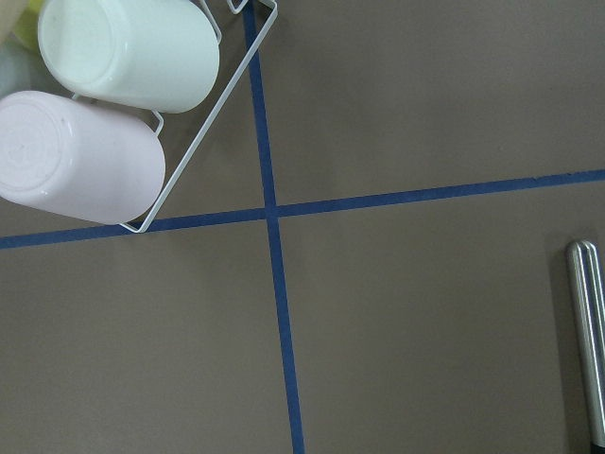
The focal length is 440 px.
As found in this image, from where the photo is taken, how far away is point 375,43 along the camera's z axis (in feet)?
1.265

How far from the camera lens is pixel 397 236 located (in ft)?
1.259

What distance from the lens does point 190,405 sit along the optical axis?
0.378 m

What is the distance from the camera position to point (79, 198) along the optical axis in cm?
23.6

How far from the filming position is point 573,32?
1.280 feet

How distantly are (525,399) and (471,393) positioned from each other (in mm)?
48

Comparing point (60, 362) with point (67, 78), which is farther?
point (60, 362)

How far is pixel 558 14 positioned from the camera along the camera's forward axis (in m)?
0.390

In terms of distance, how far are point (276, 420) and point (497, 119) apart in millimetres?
326

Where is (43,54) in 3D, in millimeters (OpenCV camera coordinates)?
(-136, -92, 229)

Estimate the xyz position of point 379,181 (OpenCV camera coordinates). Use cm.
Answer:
(6.7, -4.2, 38.4)

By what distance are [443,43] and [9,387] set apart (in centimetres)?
48.0

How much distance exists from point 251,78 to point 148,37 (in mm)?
157

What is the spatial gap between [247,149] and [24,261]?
214mm

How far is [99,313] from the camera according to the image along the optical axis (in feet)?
1.235

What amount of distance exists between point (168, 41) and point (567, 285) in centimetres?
37.2

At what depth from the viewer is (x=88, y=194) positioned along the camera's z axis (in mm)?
238

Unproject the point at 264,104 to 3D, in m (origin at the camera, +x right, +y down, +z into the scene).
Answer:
(-0.034, -0.109, 0.383)

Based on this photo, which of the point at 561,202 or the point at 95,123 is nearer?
the point at 95,123

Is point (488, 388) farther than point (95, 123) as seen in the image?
Yes

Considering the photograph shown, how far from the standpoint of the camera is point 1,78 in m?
0.226
